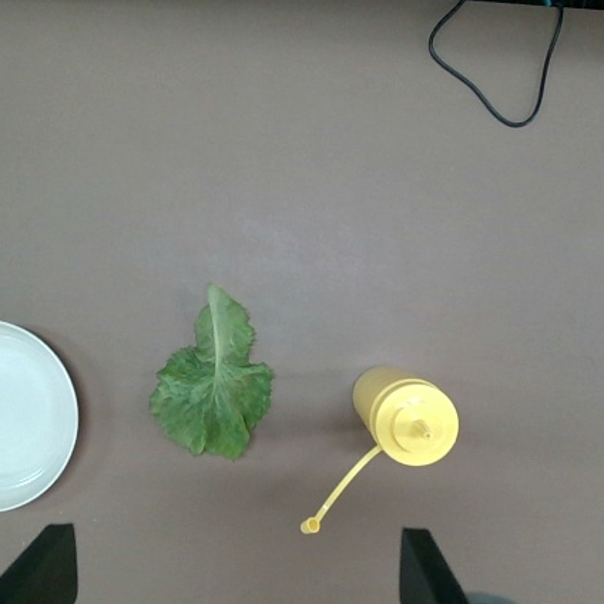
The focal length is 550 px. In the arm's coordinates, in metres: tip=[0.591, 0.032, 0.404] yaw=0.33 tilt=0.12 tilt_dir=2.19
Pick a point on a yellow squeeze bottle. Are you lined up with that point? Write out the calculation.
Yellow squeeze bottle: pixel (410, 418)
Where the gripper would land: (280, 399)
Offset right in the picture ≈ 0.098 m
Offset up in the picture ≈ 0.003 m
Picture right, in the arm's axes = (cos(yaw), sin(yaw)) = (cos(0.33), sin(0.33)) = (0.946, 0.324)
Picture up, in the arm's axes = (-sin(yaw), cos(yaw)) = (-0.324, 0.946)
Move = offset right × picture right + offset up × picture up = 0.098 × (0.946, 0.324) + 0.003 × (-0.324, 0.946) = (0.092, 0.035) m
Goal = tip + move = (0.591, 0.032) + (0.092, 0.035) = (0.683, 0.067) m
Distance to move = √(0.092² + 0.035²) = 0.098 m
Lined up (within 0.02 m)? 0.098 ≥ 0.02, so no
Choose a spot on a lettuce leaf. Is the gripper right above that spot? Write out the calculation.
Lettuce leaf: pixel (211, 396)
Where the gripper would land: (280, 399)
Offset right in the picture ≈ -0.069 m
Offset up in the picture ≈ 0.006 m
Picture right, in the arm's axes = (cos(yaw), sin(yaw)) = (cos(0.33), sin(0.33)) = (0.946, 0.324)
Picture up, in the arm's axes = (-sin(yaw), cos(yaw)) = (-0.324, 0.946)
Move = offset right × picture right + offset up × picture up = -0.069 × (0.946, 0.324) + 0.006 × (-0.324, 0.946) = (-0.067, -0.017) m
Goal = tip + move = (0.591, 0.032) + (-0.067, -0.017) = (0.524, 0.015) m
Distance to move = √((-0.067)² + (-0.017)²) = 0.069 m
Lined up (within 0.02 m)? 0.069 ≥ 0.02, so no
